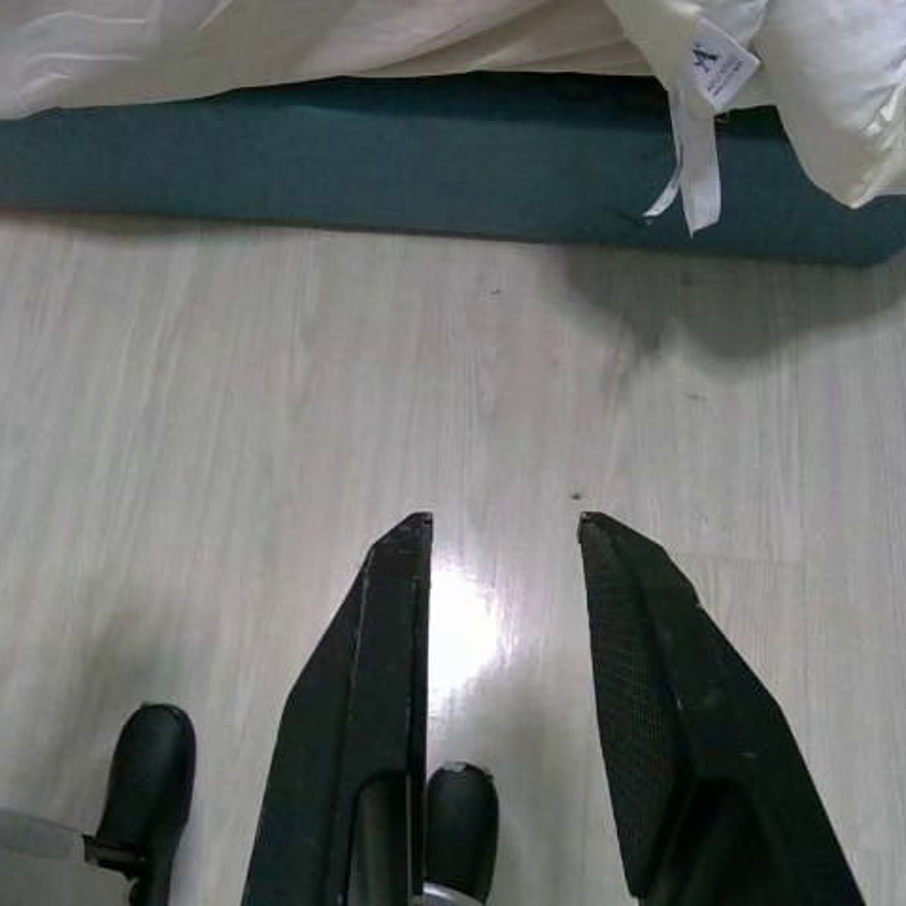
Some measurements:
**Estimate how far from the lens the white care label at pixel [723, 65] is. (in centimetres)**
37.5

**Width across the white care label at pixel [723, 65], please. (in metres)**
0.031

